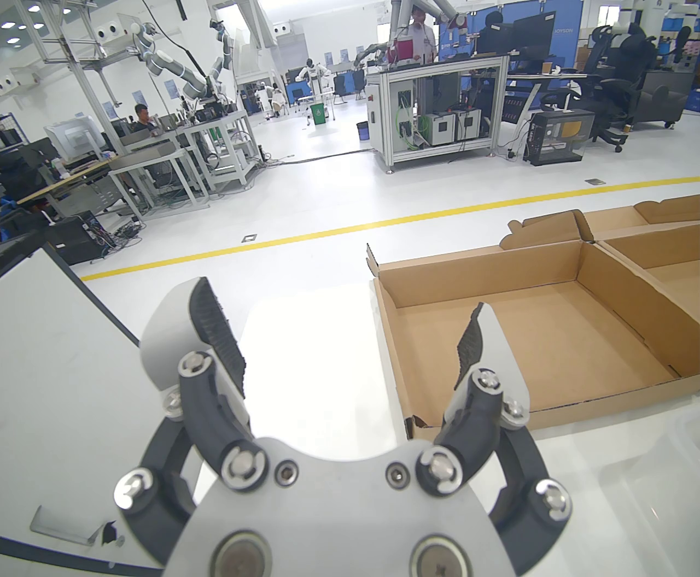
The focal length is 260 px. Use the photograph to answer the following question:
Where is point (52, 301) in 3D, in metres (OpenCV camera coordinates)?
(-0.466, 0.018, 0.393)

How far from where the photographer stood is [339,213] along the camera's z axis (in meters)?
2.335

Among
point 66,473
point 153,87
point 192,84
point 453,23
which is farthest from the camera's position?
point 153,87

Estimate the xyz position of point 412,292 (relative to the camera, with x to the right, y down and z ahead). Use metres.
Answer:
(0.113, 0.002, 0.408)

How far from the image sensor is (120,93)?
503.1 centimetres

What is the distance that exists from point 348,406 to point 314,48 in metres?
7.529

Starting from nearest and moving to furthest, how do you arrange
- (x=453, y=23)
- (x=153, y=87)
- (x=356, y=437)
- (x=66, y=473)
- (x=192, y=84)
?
(x=356, y=437)
(x=66, y=473)
(x=453, y=23)
(x=192, y=84)
(x=153, y=87)

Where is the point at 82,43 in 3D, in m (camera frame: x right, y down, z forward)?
(-3.171, -3.053, 2.748)

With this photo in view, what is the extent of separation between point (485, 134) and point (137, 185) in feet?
14.339

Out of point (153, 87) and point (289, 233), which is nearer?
point (289, 233)

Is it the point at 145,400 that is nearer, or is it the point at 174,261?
the point at 145,400

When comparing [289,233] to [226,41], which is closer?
[289,233]

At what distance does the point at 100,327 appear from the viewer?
1.527ft

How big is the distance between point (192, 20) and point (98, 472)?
24.491ft

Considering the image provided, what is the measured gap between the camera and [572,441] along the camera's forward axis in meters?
0.240

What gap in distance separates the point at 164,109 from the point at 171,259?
16.851 feet

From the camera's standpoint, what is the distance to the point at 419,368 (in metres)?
0.330

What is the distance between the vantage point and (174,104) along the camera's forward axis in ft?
17.226

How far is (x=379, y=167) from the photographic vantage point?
10.052 ft

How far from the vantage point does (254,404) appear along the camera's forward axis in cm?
34.0

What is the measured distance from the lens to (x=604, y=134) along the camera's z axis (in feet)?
8.425

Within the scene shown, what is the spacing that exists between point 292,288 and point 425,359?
1387 mm

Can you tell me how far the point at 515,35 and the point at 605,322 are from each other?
3315 mm
